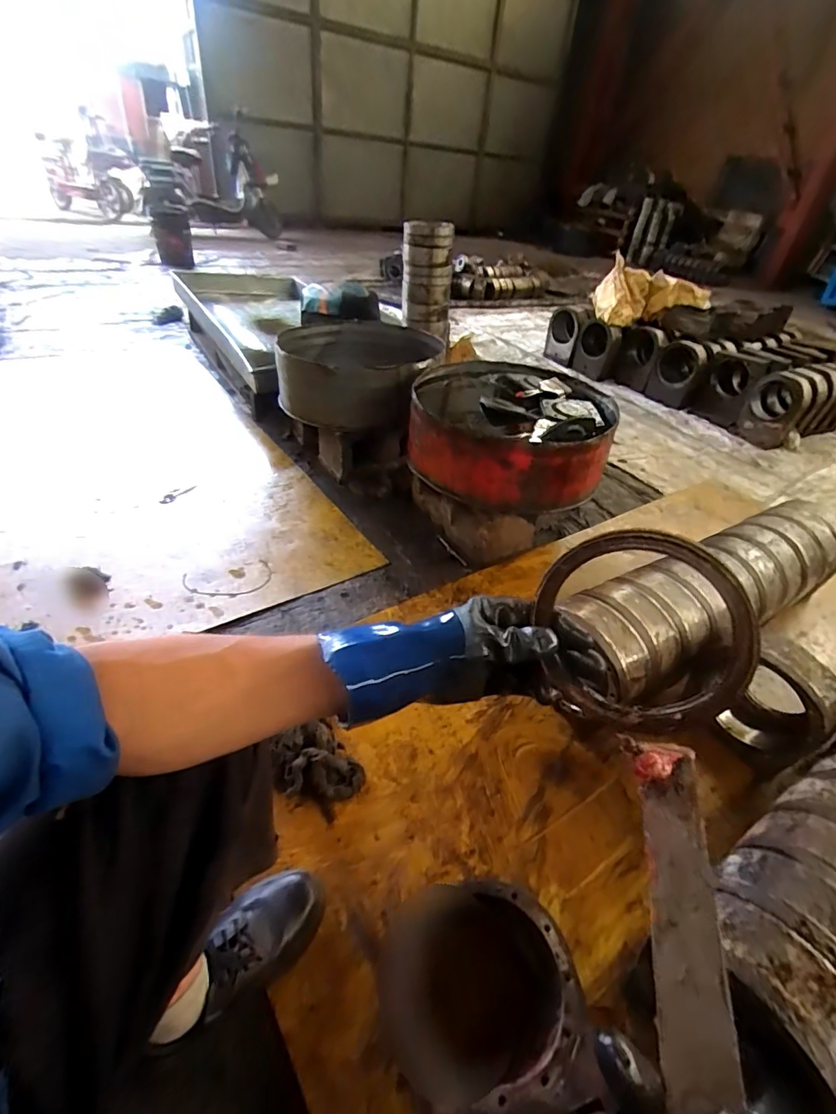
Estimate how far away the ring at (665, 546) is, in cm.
38.1
